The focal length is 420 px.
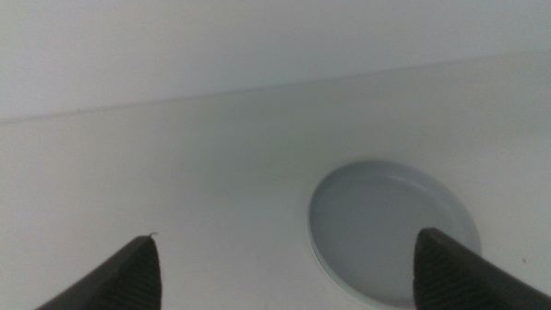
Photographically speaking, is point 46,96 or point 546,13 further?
point 546,13

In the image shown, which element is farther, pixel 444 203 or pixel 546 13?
pixel 546 13

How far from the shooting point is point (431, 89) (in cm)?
66.9

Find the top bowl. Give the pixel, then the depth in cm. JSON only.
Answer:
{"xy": [393, 232], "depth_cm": 48.3}

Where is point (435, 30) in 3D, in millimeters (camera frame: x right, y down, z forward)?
(253, -197, 668)

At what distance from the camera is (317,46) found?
60.7 centimetres

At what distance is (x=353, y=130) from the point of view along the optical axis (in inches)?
23.43

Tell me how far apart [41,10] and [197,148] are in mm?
231

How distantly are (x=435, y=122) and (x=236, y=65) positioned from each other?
0.990 ft

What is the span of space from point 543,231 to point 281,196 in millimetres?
315

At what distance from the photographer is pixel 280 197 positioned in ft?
1.662

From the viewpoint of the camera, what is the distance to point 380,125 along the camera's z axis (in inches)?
23.88

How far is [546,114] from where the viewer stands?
0.652 m

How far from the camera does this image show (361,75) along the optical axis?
0.676 meters

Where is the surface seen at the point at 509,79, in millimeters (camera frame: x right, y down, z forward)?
(388, -125, 702)

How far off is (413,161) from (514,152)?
152mm

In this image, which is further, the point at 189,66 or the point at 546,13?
the point at 546,13

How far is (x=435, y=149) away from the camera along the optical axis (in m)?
0.583
